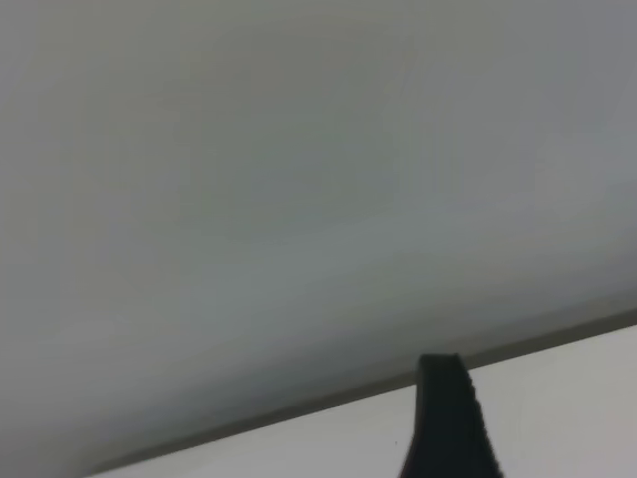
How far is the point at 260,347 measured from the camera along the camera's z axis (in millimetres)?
540

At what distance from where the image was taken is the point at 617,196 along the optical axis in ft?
1.64

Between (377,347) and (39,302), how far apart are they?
0.865ft

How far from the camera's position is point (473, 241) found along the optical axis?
0.50m

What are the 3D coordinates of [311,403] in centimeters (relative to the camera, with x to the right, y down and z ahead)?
(-0.6, 14.4, 59.3)

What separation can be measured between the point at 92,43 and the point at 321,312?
0.26 m

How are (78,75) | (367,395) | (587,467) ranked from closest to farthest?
1. (78,75)
2. (587,467)
3. (367,395)

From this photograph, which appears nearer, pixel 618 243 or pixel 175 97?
pixel 175 97

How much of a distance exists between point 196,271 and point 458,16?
237 mm

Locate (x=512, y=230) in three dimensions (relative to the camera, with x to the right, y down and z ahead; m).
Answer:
(0.144, -0.007, 0.504)

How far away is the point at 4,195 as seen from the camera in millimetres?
406

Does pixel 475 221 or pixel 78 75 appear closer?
pixel 78 75

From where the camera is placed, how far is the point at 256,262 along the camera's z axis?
0.48 meters

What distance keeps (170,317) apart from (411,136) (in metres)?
0.22

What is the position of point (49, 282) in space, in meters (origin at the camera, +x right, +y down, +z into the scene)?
(-0.178, 0.029, 0.455)

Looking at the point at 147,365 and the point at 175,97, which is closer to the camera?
the point at 175,97

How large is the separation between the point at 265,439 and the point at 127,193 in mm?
237

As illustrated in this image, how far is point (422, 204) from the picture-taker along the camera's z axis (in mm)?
470

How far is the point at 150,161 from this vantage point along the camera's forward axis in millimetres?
408

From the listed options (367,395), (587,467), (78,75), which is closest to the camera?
(78,75)

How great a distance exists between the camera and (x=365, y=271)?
504 mm

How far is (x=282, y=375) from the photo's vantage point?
56.9cm

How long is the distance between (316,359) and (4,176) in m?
0.28
